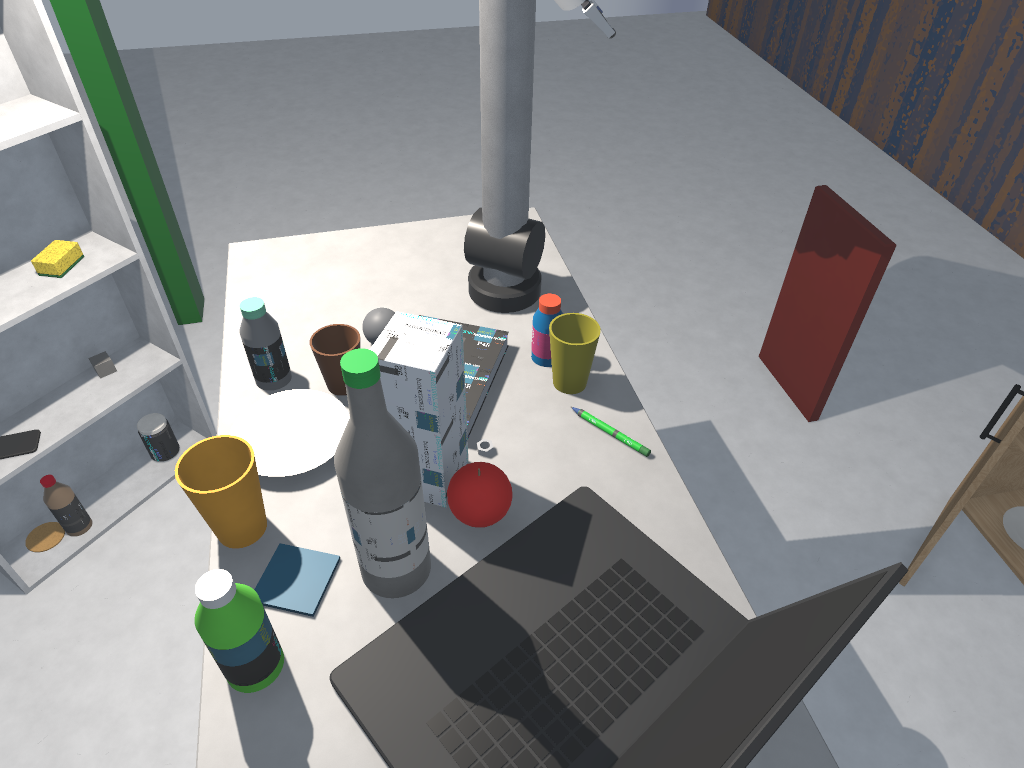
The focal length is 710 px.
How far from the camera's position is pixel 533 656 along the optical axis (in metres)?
0.693

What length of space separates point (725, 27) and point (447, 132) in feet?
7.960

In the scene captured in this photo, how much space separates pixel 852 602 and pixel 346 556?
1.659ft

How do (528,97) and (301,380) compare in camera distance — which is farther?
(301,380)

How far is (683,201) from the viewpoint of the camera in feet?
10.204

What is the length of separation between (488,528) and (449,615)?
12.1 centimetres

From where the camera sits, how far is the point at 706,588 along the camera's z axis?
0.749 meters

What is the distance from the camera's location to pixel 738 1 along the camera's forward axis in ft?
15.083

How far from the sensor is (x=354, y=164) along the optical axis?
10.897ft

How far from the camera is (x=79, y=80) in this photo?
13.176 ft

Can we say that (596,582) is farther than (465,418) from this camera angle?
No

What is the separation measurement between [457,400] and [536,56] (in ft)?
13.626

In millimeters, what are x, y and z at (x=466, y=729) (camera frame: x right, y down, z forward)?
(-41, 312, 641)

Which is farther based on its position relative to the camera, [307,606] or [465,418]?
[465,418]

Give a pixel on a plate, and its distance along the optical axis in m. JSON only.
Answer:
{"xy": [292, 430], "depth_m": 0.915}

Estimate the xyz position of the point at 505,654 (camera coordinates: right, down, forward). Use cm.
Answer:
(-0.6, 26.4, 69.4)

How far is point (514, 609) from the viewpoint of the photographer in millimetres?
729

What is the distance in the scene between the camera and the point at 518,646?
2.296ft
